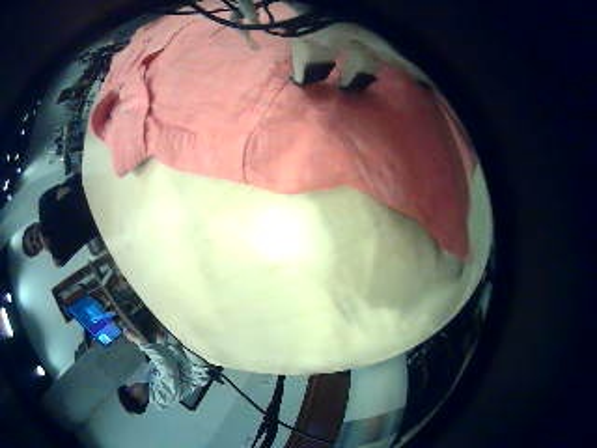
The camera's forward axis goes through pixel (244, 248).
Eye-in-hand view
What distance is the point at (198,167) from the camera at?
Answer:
~3.0 in
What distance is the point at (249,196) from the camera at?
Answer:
~3.2 in
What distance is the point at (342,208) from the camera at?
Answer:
~2.5 in
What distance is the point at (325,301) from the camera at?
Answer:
~3.6 in
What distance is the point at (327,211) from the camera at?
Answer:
~2.7 in
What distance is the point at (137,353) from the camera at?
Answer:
~56.0 in
